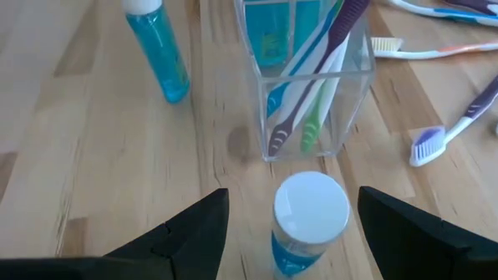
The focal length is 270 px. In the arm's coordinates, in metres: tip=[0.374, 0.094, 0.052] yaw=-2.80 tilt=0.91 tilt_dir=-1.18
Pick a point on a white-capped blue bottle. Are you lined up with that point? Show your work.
White-capped blue bottle: pixel (308, 221)
Spot straight below the gripper: (298, 196)
Gap right in the picture ≈ 0.002 m
Gap up in the picture ≈ -0.020 m
Picture right, in the arm's axes = (cos(yaw), sin(yaw)) = (cos(-2.80), sin(-2.80)) = (-0.942, -0.335)
Picture up, in the arm's axes = (-sin(yaw), cos(yaw)) = (0.335, -0.942)
Move = gap right · picture right + gap up · picture up = 0.002 · (-0.942, -0.335) + (-0.020) · (0.335, -0.942) = (-0.009, 0.018) m
New position = tip + move = (0.374, 0.094) + (-0.009, 0.018) = (0.365, 0.112) m
Length of the move = √((-0.009)² + 0.018²) = 0.02012 m
Lined up (within 0.02 m)? 0.02012 ≥ 0.02, so no
